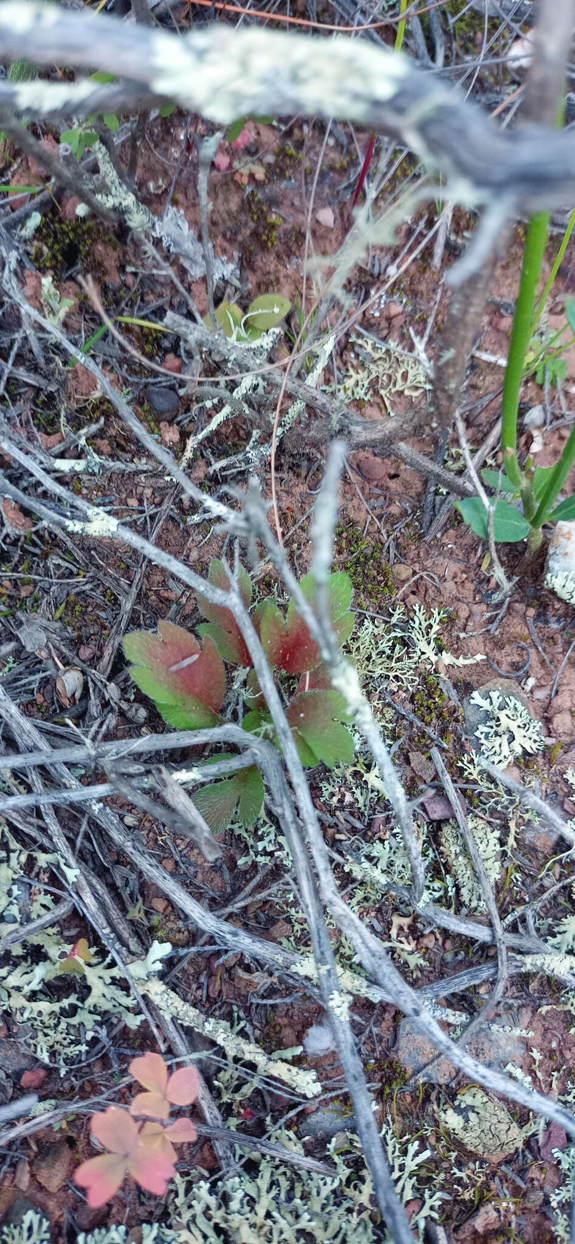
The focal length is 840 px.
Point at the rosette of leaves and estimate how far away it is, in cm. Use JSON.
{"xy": [203, 683], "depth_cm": 28.7}
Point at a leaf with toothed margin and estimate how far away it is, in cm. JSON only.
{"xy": [311, 727], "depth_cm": 27.8}
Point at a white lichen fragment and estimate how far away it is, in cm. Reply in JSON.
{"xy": [230, 1040], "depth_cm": 27.6}
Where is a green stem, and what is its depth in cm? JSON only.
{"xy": [521, 341], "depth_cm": 24.9}
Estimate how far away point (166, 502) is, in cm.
31.0
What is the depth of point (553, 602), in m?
0.32
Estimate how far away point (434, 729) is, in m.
0.31
